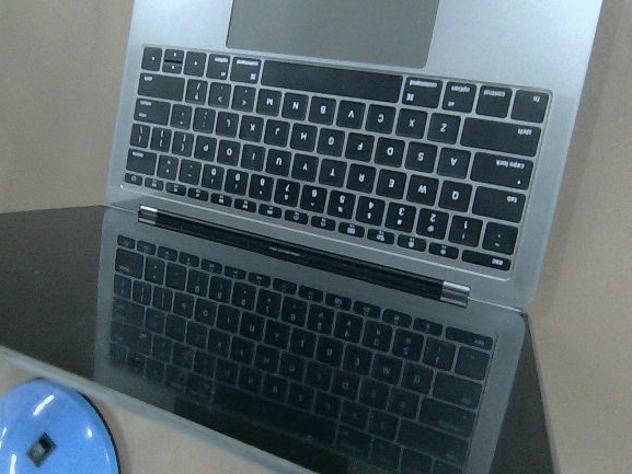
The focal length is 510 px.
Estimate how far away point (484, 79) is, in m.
0.289
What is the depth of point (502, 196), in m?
0.287
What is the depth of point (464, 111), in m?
0.293
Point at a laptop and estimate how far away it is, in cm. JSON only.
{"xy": [345, 123], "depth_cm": 31.8}
